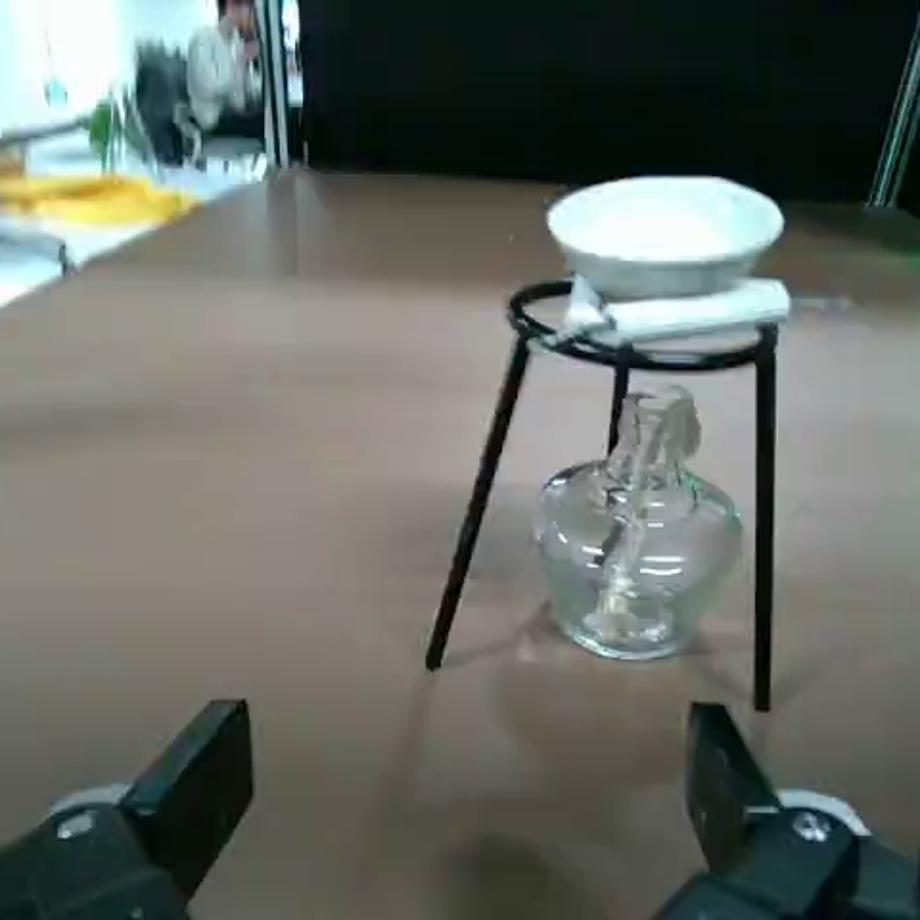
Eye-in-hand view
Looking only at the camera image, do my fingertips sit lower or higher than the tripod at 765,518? lower
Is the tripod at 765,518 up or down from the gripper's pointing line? up
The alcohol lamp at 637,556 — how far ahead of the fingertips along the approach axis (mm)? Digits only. 106
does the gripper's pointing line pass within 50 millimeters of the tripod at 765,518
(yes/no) no
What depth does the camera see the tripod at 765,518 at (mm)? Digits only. 249
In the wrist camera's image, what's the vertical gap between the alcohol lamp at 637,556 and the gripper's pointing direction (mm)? up by 7
